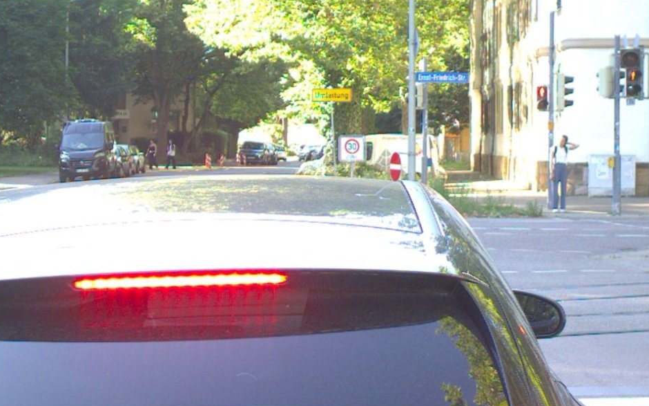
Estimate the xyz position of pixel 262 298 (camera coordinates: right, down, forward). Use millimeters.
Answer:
(-106, 161, 4039)

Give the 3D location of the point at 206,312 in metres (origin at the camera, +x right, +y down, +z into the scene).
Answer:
(-0.20, 0.19, 4.09)

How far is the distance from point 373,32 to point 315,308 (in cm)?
5907

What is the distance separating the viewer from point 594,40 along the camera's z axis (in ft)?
192

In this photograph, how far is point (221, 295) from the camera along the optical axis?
13.4 feet

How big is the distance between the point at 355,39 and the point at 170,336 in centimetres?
5891

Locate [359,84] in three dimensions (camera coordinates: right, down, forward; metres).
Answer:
(0.99, -3.36, 67.43)

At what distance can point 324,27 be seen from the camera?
224 feet

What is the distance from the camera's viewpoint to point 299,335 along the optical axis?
4071 mm

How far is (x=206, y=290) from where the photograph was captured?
4.08 meters

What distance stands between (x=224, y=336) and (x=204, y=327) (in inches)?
2.6

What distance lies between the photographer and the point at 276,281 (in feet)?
13.7

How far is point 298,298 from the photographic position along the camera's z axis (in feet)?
13.4

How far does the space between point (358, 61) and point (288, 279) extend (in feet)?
190

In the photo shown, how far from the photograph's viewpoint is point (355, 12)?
6486 cm

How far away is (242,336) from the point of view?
4.12 metres

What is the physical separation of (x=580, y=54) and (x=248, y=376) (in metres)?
57.3
